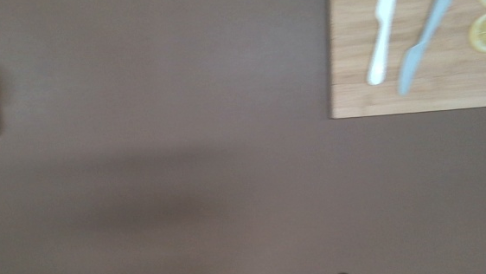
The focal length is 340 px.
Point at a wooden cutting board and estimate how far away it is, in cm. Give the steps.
Location: (450, 77)
Edge pixels: (331, 39), (468, 39)
Size in pixels = 468 - 331 = 137 px
Actual size ~ 21.1 cm
Distance from the camera = focal length * actual size / size in pixels = 340 * 21.1 / 137 = 52.4 cm
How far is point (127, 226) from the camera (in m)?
0.635
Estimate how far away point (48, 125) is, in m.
0.602
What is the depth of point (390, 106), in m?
0.549
